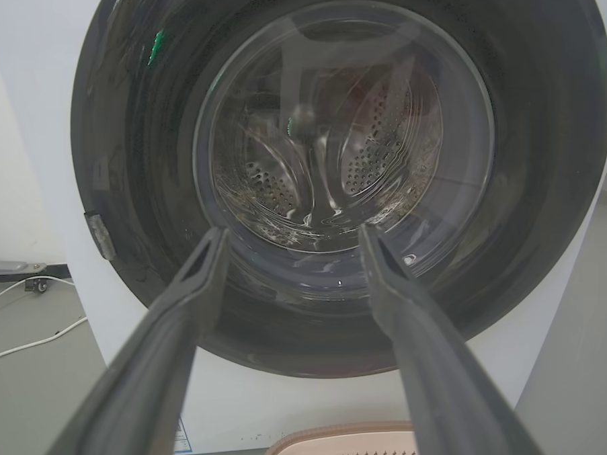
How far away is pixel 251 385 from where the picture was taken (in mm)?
457

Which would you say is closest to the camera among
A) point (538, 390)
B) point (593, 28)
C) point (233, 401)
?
point (593, 28)

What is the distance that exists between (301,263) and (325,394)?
0.678 ft

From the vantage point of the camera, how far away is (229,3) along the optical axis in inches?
9.67

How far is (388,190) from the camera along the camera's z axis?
1.324 feet

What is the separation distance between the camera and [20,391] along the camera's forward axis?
670 millimetres

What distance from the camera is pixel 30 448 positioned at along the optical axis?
0.561m

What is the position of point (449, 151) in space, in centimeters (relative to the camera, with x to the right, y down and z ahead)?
(16.0, -8.4, 36.0)

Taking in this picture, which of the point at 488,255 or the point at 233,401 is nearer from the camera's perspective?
the point at 488,255

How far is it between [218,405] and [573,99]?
54.4 centimetres

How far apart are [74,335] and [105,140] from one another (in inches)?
29.61

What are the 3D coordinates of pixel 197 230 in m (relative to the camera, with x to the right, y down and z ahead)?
(-0.112, 0.004, 0.348)

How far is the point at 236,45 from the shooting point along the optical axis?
277mm

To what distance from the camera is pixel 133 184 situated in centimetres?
29.8

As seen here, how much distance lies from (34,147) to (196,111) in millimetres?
154

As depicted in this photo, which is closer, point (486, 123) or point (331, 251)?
point (486, 123)

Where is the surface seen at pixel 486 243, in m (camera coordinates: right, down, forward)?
(0.198, 0.018, 0.359)

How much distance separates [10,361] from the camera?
739mm

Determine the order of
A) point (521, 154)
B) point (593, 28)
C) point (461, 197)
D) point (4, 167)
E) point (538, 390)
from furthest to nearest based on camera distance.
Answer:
point (4, 167) → point (538, 390) → point (461, 197) → point (521, 154) → point (593, 28)

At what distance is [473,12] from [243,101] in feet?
0.702

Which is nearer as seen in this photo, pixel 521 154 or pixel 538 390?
pixel 521 154

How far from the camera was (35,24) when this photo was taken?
25.3cm

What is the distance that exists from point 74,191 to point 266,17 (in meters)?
0.243
